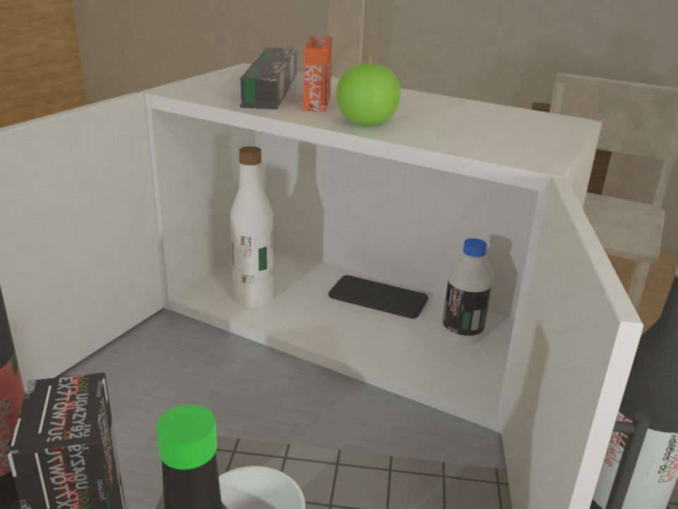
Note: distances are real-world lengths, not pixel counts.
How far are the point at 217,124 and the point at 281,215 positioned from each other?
20.0 cm

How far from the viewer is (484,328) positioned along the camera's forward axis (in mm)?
953

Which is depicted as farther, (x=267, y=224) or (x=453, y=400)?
(x=267, y=224)

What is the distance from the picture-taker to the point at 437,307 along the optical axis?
99.8 centimetres

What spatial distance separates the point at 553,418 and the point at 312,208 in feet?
2.000

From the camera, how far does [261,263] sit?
0.950 meters

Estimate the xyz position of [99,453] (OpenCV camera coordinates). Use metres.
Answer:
(-0.192, 0.160, 0.535)

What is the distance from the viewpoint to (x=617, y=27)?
2.724m

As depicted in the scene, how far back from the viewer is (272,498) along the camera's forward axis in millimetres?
609

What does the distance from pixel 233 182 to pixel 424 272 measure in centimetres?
33.3

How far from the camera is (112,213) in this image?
85.8cm

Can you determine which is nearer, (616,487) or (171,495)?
(171,495)

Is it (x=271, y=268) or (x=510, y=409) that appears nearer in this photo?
(x=510, y=409)

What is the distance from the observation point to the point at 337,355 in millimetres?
881

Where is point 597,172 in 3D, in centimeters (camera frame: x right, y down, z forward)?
(97.4, -31.1, 251.6)

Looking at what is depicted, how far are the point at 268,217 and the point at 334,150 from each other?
0.167 meters

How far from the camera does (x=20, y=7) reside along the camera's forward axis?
142.82 inches
